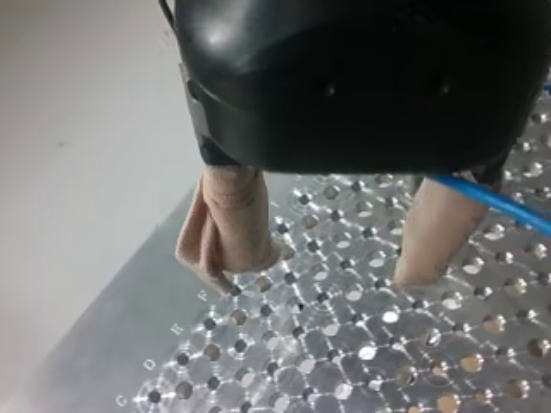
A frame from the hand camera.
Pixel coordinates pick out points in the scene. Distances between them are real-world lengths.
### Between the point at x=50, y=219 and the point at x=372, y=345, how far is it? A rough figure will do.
1.1 metres.

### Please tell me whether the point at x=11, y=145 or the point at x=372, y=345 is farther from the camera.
The point at x=11, y=145.

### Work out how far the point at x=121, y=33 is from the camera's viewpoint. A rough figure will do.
1.5 metres.

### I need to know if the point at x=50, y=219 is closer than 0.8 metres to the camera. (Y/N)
N.

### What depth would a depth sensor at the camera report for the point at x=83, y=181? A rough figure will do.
1.2 metres.

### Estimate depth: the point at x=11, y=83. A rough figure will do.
1.5 metres.

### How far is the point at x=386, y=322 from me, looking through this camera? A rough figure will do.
0.2 metres.

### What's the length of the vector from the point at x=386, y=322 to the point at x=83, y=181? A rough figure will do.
1.1 metres.

